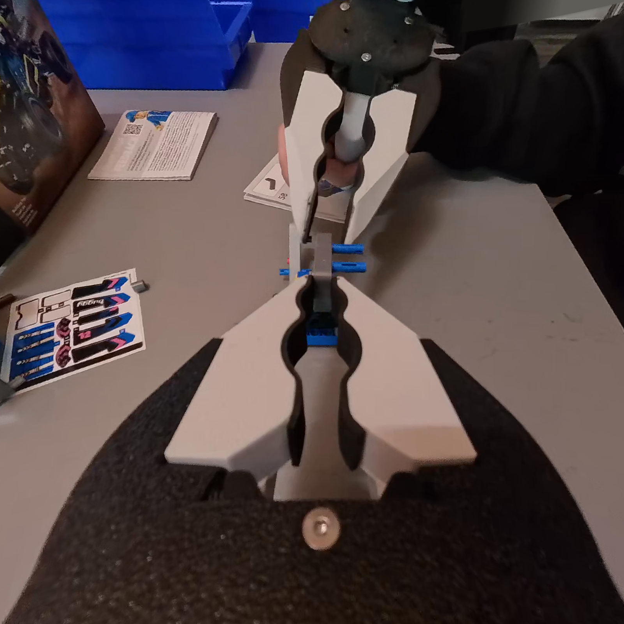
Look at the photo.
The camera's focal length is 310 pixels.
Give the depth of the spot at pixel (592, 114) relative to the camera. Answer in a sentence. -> From the lens, the spot at pixel (592, 114) is about 26.9 cm away.
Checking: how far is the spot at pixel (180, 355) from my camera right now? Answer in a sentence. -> From the viewpoint of this photo, the spot at pixel (180, 355) is 20.7 cm away.
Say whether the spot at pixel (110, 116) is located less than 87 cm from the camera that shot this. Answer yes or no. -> Yes
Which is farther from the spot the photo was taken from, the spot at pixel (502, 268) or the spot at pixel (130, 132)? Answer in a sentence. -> Comparing how far the spot at pixel (502, 268) and the spot at pixel (130, 132) are from the camera, the farther is the spot at pixel (130, 132).
